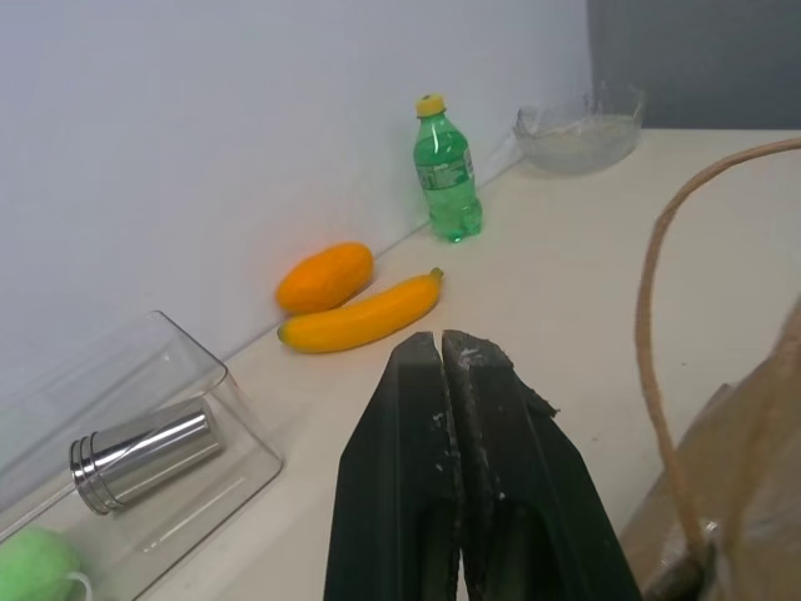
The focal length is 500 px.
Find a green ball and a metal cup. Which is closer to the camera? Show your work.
Green ball: at (38, 560), depth ≈ 30.3 cm
Metal cup: at (120, 462), depth ≈ 35.5 cm
Comparison: 30.3 < 35.5
Answer: green ball
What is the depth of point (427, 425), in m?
0.07
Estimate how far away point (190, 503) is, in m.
0.36
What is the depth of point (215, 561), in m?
0.32
